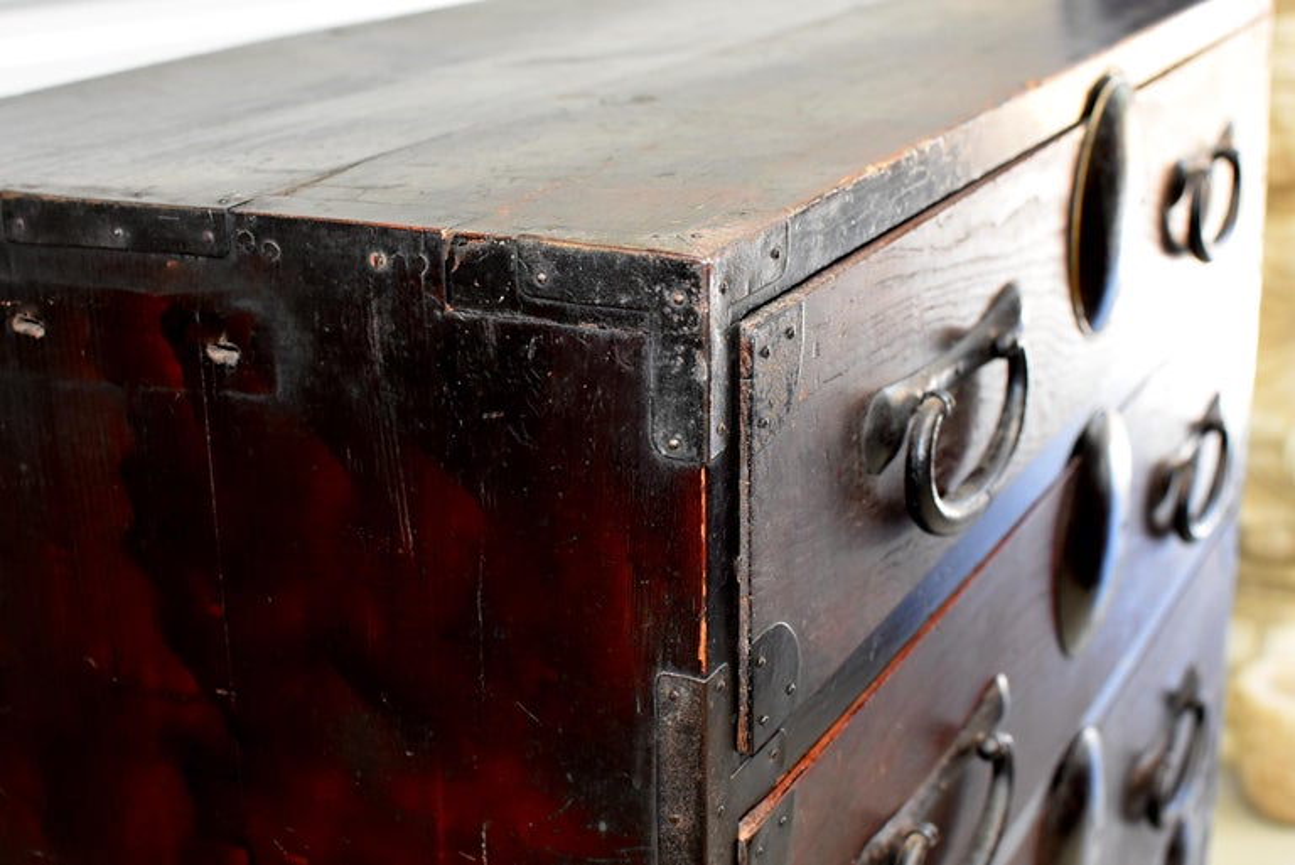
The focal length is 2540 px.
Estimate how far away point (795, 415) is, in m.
1.079
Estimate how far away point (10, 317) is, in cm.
112.7
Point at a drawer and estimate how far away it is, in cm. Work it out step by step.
Position in the image: (911, 322)
Opposite edges: (739, 727), (1260, 29)
Size in the image = sqrt((1260 - 739)^2 + (727 - 29)^2) = 871 px
Physical size: about 42.2 cm
Depth = focal length * physical size / size in the image = 2540 * 42.2 / 871 = 123.1 cm
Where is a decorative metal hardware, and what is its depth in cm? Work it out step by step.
Position in the image: (1098, 203)
Opposite edges: (1088, 331), (1112, 75)
Size in the image = sqrt((1112 - 1088)^2 + (331 - 75)^2) = 257 px
Physical size: about 14.5 cm
Depth = focal length * physical size / size in the image = 2540 * 14.5 / 257 = 143.3 cm
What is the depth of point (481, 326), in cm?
104.3
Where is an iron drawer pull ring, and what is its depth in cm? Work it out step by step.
Position in the image: (936, 405)
Opposite edges: (909, 515), (1014, 284)
Size in the image = sqrt((1014 - 909)^2 + (515 - 284)^2) = 254 px
Physical size: about 11.9 cm
Depth = focal length * physical size / size in the image = 2540 * 11.9 / 254 = 119.0 cm
